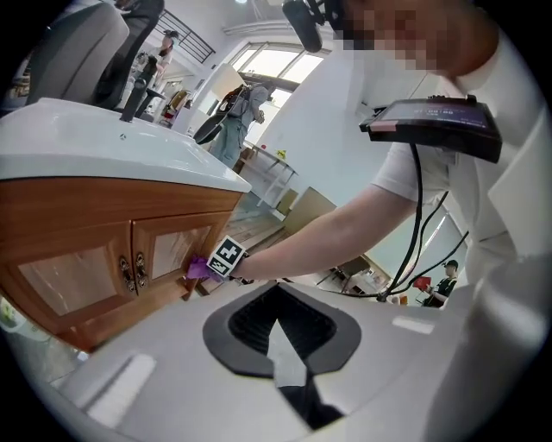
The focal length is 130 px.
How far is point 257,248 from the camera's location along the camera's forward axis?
1.404m

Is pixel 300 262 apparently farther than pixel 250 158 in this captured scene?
No

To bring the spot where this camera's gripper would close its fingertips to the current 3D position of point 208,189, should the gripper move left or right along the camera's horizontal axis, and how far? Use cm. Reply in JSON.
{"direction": "left", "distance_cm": 16.5}

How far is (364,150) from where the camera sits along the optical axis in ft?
6.746

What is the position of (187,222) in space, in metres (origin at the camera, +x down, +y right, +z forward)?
(0.007, -0.219, 0.284)

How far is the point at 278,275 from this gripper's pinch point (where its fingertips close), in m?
0.192

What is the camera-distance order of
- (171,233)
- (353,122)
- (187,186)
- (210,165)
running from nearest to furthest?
(187,186) → (171,233) → (210,165) → (353,122)

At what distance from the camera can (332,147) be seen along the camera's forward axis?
2229 mm

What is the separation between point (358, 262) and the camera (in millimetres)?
1679

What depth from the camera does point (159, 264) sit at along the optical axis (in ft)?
0.910

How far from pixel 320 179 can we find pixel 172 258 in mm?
2553

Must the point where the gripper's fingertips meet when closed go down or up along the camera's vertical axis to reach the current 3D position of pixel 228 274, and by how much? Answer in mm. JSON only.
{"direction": "down", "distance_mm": 87}

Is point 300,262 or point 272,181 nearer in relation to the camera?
point 300,262

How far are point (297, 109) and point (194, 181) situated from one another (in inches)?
123.54

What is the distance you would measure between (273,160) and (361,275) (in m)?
2.891

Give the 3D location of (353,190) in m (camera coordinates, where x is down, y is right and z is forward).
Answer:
(-0.557, 1.460, 2.247)

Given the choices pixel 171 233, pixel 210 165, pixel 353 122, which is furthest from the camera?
pixel 353 122

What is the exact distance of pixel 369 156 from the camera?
204.6cm

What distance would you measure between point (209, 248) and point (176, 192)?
0.313 meters

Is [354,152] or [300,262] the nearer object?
[300,262]

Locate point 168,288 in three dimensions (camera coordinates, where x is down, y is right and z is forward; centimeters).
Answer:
(37.8, -58.7, 53.9)

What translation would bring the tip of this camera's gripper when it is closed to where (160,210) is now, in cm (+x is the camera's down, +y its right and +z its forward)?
(-7.1, -22.7, 8.9)

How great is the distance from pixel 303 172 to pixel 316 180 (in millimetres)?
324

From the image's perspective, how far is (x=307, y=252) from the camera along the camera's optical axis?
24.6 centimetres

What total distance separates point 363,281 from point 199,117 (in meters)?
4.816

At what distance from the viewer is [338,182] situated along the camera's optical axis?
7.577 ft

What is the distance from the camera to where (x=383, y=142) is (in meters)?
1.904
